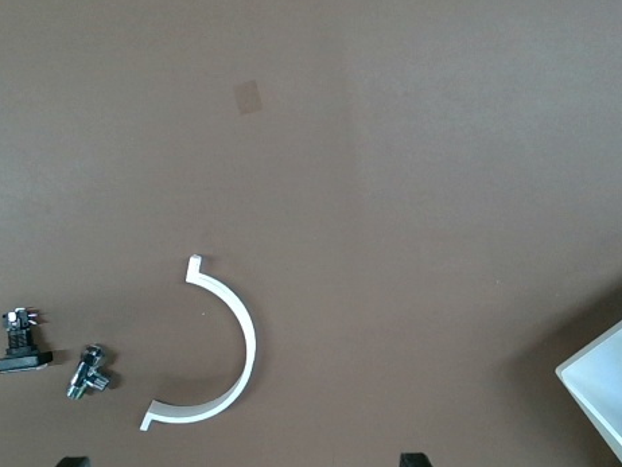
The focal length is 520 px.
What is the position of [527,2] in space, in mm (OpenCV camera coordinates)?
(204, -219, 520)

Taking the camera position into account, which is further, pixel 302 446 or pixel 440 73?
pixel 302 446

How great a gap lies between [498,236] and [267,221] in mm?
236

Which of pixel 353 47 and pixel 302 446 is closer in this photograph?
pixel 353 47

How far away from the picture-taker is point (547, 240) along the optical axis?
1.784 ft

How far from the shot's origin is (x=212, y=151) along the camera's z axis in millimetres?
525

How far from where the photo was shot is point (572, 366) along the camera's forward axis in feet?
1.587

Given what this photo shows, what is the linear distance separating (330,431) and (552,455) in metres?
0.245

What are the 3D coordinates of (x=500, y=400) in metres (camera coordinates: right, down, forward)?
(0.203, 0.180, 0.560)

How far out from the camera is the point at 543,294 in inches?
21.63

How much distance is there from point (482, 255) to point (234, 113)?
0.288 meters

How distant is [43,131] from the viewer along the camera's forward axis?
1.702ft

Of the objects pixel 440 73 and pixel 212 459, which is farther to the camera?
pixel 212 459

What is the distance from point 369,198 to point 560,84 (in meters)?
0.213

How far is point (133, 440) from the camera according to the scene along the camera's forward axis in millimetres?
553

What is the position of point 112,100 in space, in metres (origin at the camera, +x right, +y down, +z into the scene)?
(-0.198, -0.133, 0.518)

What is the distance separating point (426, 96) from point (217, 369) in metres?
0.352

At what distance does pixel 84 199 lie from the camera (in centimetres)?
52.7

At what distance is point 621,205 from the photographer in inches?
21.35

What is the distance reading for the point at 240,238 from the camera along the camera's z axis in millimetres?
535

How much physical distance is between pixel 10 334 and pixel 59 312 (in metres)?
0.054
